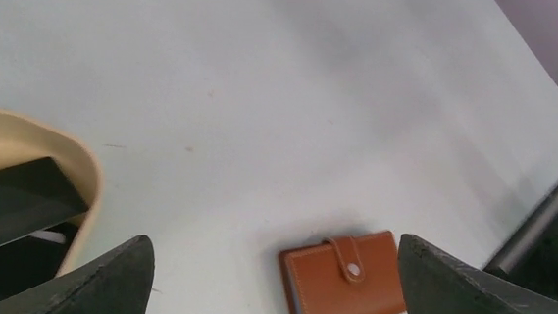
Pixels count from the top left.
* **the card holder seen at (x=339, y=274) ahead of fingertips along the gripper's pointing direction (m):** 0.082
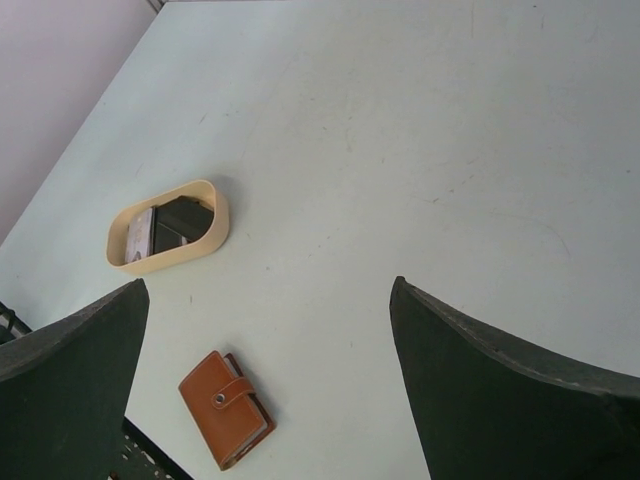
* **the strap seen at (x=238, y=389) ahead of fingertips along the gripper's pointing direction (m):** 0.085
